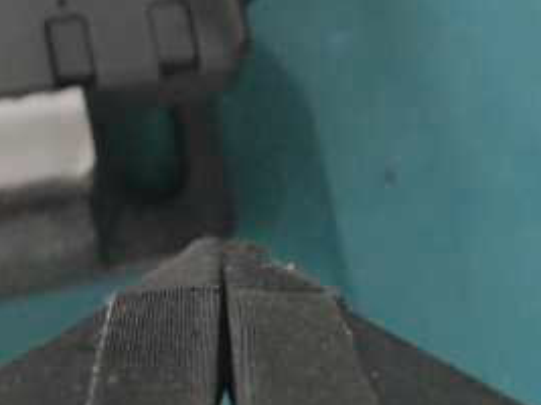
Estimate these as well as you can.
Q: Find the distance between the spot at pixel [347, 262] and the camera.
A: Estimated at 31.0 cm.
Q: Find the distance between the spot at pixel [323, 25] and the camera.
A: It's 32.4 cm away.
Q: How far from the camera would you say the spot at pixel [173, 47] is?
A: About 25.9 cm.
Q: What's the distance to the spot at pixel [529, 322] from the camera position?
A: Roughly 31.2 cm from the viewpoint.
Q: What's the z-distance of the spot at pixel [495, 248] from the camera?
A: The spot at pixel [495, 248] sits about 31.6 cm away.
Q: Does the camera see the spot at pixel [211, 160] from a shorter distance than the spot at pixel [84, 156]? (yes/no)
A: no
